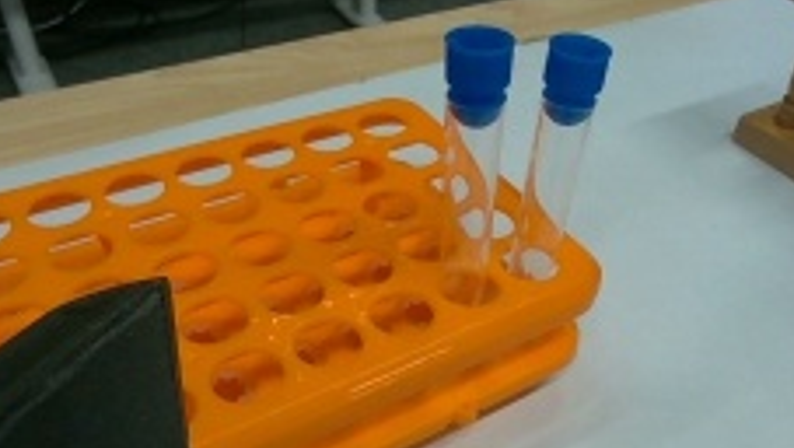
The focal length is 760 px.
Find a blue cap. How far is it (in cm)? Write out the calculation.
Position in the image: (477, 43)
Opposite edges: (479, 26), (479, 124)
Size in pixels = 124 − 26 = 98 px
True size ≈ 2.2 cm
Depth = focal length × true size / size in pixels = 760 × 2.2 / 98 = 17.1 cm
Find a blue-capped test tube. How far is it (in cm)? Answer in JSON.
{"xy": [578, 54], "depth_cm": 18.9}
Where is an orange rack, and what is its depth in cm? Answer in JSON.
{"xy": [285, 218], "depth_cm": 23.7}
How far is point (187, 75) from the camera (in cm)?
43.3
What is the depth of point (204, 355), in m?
0.19
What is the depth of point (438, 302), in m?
0.22
